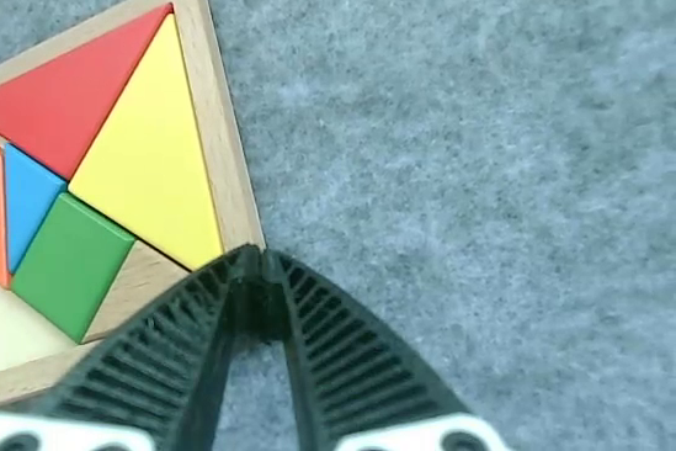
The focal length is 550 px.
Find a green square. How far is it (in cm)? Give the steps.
Position in the image: (78, 250)
Edges: (44, 314), (98, 213)
Size in pixels = √((98 - 44)² + (314 - 213)²) = 115 px
True size ≈ 3.4 cm
Depth = focal length · true size / size in pixels = 550 · 3.4 / 115 = 16.3 cm
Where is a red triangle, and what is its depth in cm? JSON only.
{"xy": [51, 111], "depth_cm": 19.0}
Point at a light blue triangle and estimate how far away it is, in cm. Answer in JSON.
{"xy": [33, 186], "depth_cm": 18.4}
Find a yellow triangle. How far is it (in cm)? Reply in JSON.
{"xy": [140, 174], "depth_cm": 17.0}
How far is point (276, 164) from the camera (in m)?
0.17
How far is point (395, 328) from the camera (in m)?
0.14
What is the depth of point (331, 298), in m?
0.11
